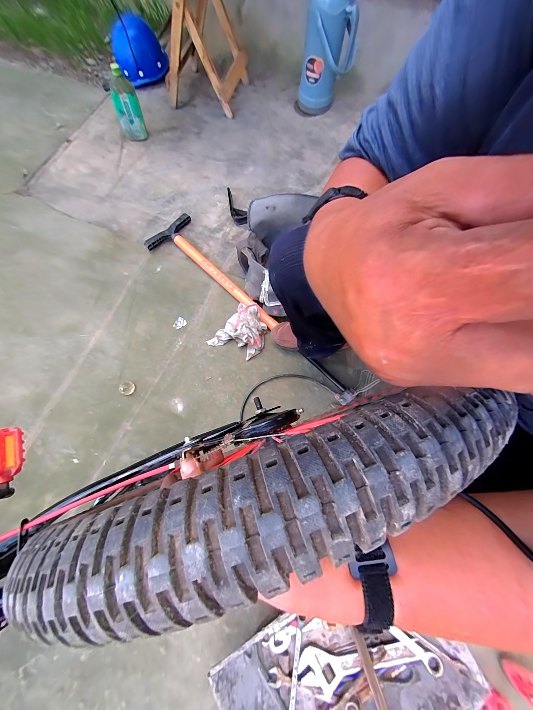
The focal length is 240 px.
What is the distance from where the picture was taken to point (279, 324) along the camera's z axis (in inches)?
28.75

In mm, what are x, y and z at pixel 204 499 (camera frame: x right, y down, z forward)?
(-25, 60, 98)

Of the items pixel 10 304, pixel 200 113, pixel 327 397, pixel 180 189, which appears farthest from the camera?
pixel 200 113

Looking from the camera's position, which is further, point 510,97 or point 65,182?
point 65,182

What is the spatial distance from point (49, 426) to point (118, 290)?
0.48m

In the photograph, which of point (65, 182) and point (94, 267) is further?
point (65, 182)

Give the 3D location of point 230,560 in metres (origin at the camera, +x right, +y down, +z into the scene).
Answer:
(-0.013, 0.074, 0.086)

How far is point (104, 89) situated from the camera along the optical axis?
4.106ft

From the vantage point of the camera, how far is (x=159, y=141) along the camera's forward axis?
1083mm

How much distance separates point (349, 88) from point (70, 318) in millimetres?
1573

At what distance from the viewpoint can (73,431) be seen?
69.7 cm

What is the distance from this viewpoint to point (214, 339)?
78.5 centimetres

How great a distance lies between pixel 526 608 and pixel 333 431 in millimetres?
205

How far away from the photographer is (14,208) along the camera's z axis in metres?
0.95

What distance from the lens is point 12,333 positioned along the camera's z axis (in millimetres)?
789

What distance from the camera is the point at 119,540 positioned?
0.326 ft

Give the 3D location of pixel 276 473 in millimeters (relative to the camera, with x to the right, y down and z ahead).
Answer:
(4, 49, 98)

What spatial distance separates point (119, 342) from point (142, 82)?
1.31 m

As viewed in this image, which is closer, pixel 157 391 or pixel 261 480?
pixel 261 480

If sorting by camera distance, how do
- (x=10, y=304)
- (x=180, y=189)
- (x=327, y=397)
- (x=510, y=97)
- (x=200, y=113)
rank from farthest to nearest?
(x=200, y=113), (x=180, y=189), (x=10, y=304), (x=327, y=397), (x=510, y=97)

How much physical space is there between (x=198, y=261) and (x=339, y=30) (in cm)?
93.0

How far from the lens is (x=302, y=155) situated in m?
1.05

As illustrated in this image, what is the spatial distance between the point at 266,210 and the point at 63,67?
1.61m
